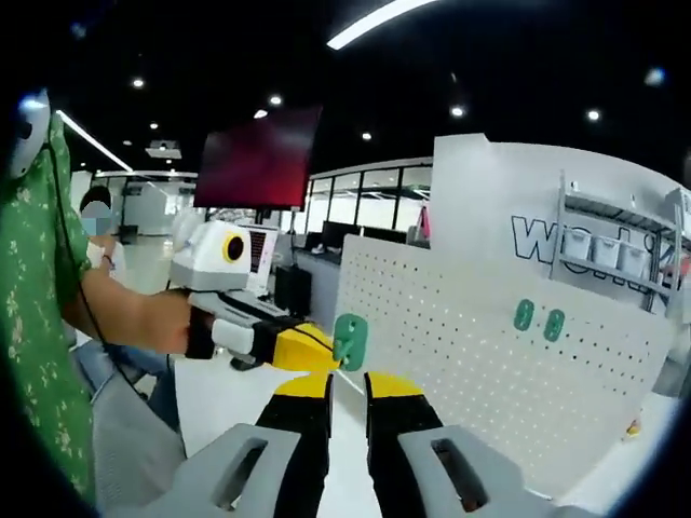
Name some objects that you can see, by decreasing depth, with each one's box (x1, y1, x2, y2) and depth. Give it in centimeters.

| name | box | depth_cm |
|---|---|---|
| black computer monitor | [363, 227, 407, 244] | 414.4 |
| black computer monitor | [322, 221, 361, 249] | 304.4 |
| black computer monitor | [304, 232, 322, 250] | 297.9 |
| large flat screen | [194, 108, 321, 209] | 66.7 |

